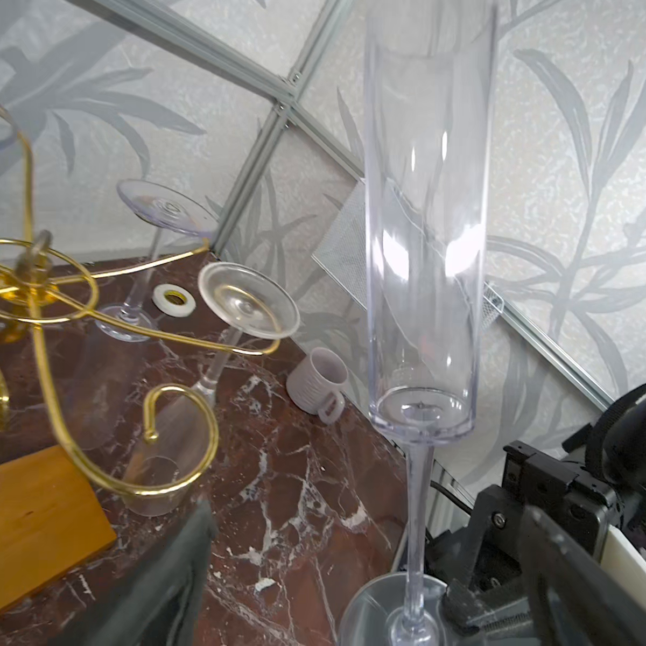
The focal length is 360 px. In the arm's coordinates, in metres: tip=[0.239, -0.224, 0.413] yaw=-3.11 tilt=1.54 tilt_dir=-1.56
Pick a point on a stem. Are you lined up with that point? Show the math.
Stem: pixel (414, 606)
Where the gripper would land if lowered vertically: below the picture
Offset right in the picture ≈ 0.074 m
Offset up in the picture ≈ 0.027 m
Picture right, in the arm's axes = (cos(yaw), sin(yaw)) = (cos(-3.11), sin(-3.11)) = (-1.000, -0.032)
Picture up, in the arm's axes = (-sin(yaw), cos(yaw)) = (0.032, -1.000)
Move = offset right * picture right + offset up * picture up = 0.074 * (-1.000, -0.032) + 0.027 * (0.032, -1.000) = (-0.073, -0.029) m
Goal = tip + move = (0.239, -0.224) + (-0.073, -0.029) = (0.166, -0.253) m
Distance to move = sqrt((-0.073)^2 + (-0.029)^2) = 0.079 m
Lined up (within 0.02 m)? 0.079 >= 0.02, so no
